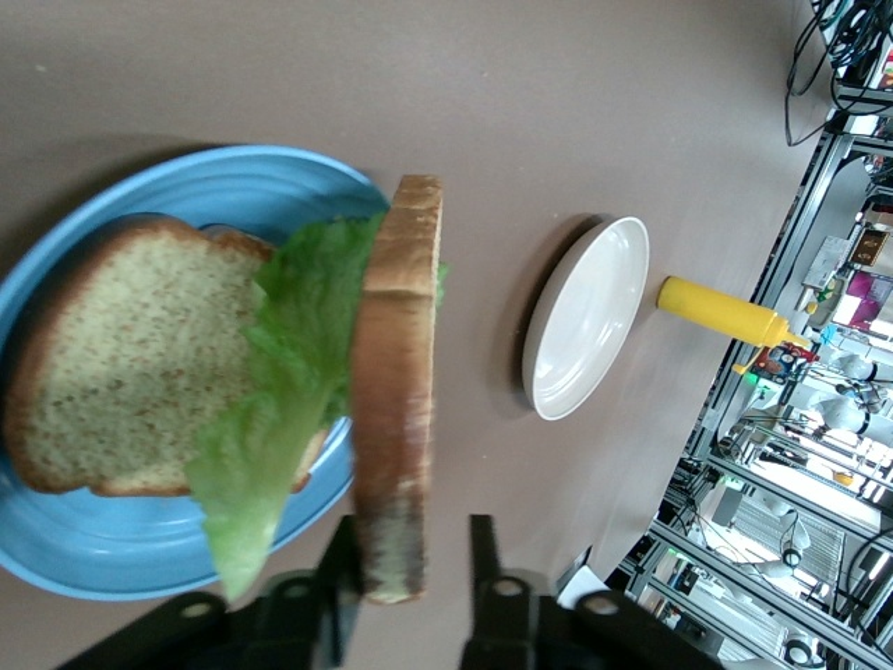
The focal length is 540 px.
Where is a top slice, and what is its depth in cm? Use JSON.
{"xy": [395, 378], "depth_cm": 10.4}
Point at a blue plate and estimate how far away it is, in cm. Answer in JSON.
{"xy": [85, 557], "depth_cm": 21.0}
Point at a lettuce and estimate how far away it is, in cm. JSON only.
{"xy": [272, 405], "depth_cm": 20.6}
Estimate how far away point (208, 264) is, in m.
0.20
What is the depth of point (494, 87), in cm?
30.7
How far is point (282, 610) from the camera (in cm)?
10.9
